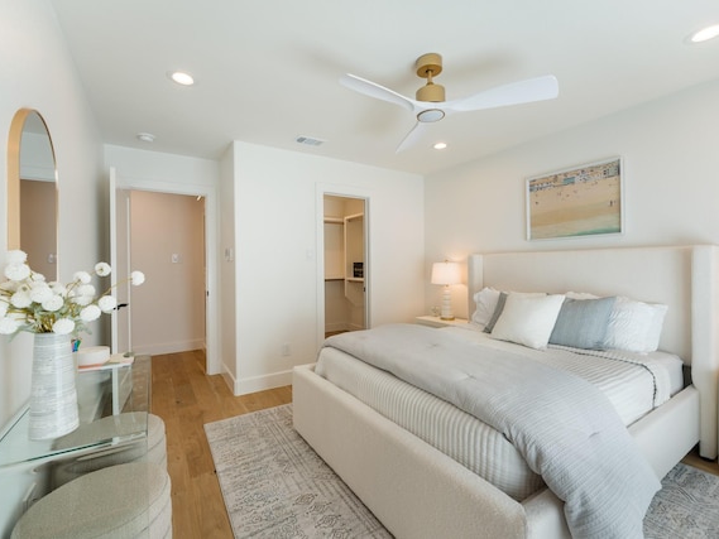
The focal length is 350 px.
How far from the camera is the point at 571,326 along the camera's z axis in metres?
2.40

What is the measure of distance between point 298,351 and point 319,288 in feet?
2.24

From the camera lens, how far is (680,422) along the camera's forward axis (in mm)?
1959

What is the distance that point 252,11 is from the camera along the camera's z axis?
1587 millimetres

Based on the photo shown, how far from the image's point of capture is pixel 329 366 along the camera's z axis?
2283mm

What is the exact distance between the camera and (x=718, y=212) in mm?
2260

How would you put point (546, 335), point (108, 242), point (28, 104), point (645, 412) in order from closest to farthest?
1. point (28, 104)
2. point (645, 412)
3. point (546, 335)
4. point (108, 242)

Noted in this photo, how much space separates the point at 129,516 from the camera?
1.01m

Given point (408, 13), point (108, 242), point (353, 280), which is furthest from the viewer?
point (353, 280)

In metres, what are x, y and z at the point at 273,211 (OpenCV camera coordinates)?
(-0.85, -0.57, 3.38)

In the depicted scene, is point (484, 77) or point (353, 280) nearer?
point (484, 77)

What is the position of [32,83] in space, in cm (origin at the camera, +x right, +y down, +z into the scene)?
(-124, -70, 129)

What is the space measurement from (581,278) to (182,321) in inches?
182

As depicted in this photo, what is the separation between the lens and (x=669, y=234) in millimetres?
2479

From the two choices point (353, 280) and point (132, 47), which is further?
point (353, 280)

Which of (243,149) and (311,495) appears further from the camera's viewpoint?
(243,149)

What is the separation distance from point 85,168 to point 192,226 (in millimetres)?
2450

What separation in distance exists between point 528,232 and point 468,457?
255 cm

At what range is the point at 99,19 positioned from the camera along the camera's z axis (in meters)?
1.61

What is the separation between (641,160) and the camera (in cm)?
260

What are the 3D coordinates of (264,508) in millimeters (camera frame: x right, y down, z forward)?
(-483, 1213, 1750)

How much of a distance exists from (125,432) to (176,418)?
199 cm

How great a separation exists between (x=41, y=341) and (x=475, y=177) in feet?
12.4
